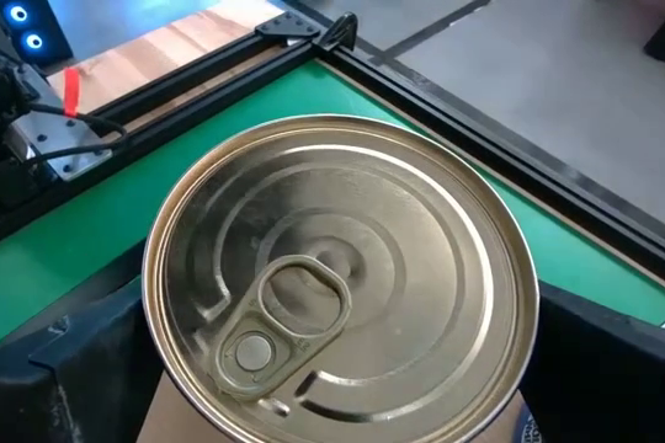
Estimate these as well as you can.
how much sideways and how much vertical for the gripper to target the gold tin at pixel (336, 277)
Answer in a sentence.
Shift 3 millimeters to the left and 14 millimeters up.
